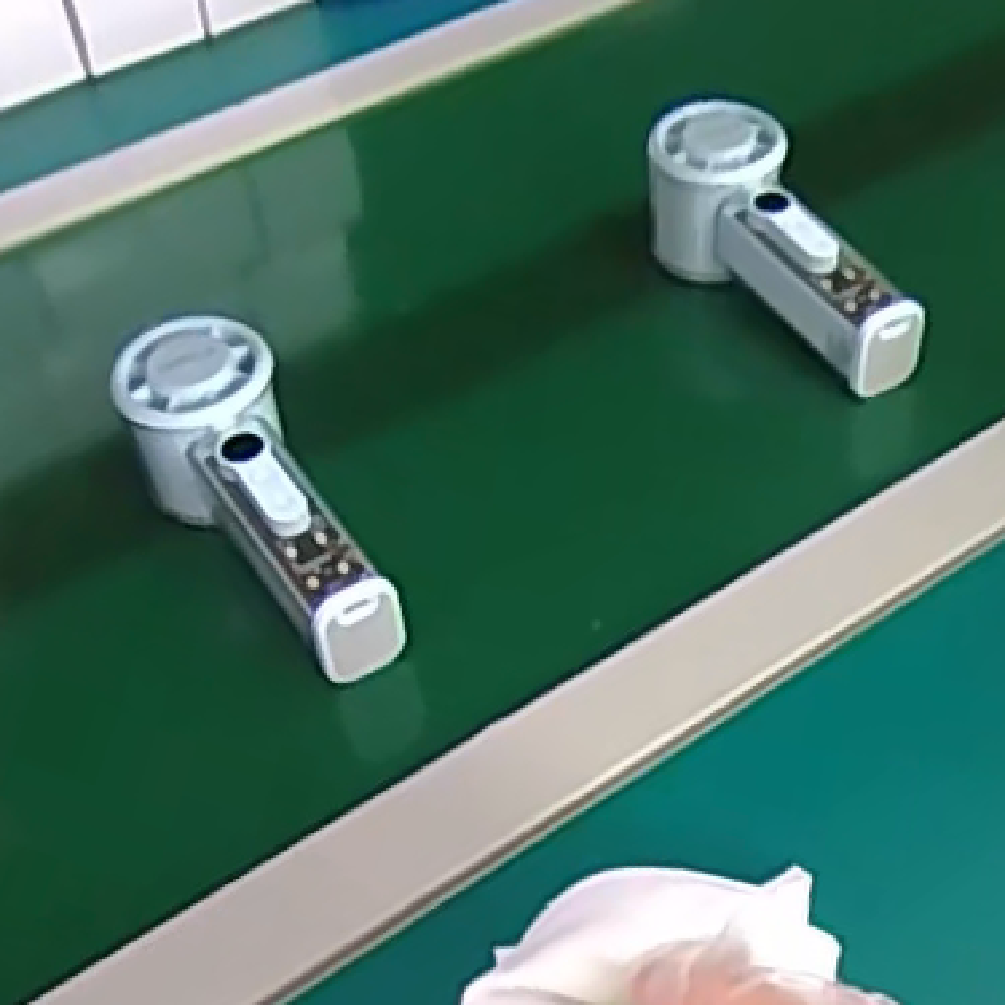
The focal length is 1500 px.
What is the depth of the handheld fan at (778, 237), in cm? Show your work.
Edge pixels: (663, 115), (881, 395)
Actual span: about 14.6 cm
Span in the image = sqrt((881 - 663)^2 + (395 - 115)^2) = 355 px
Depth = focal length * actual span / span in the image = 1500 * 14.6 / 355 = 61.7 cm
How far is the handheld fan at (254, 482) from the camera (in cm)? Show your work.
Edge pixels: (157, 323), (350, 685)
Actual span: about 14.6 cm
Span in the image = sqrt((350 - 157)^2 + (685 - 323)^2) = 410 px
Depth = focal length * actual span / span in the image = 1500 * 14.6 / 410 = 53.4 cm
